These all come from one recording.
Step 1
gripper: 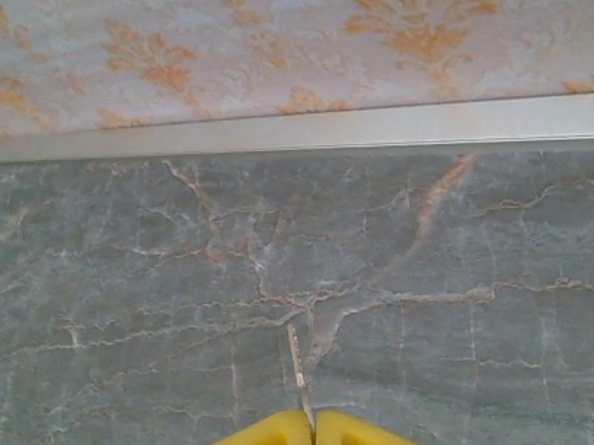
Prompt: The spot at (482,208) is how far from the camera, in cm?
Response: 21.2

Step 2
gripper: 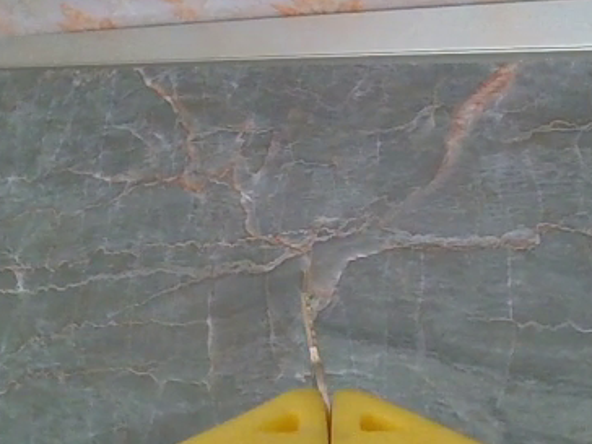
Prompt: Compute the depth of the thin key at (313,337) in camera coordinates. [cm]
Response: 19.5

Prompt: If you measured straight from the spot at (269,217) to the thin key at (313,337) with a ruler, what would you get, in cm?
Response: 4.6

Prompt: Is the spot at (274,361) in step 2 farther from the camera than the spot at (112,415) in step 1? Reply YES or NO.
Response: NO

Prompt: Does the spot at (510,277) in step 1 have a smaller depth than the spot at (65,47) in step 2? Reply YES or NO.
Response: YES

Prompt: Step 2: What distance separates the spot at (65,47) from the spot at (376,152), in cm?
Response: 19.9

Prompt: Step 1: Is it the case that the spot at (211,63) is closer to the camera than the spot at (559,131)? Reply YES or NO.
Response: NO

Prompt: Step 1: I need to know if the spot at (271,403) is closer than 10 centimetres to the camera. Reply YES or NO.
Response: NO

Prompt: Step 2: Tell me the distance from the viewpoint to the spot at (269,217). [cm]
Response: 21.9

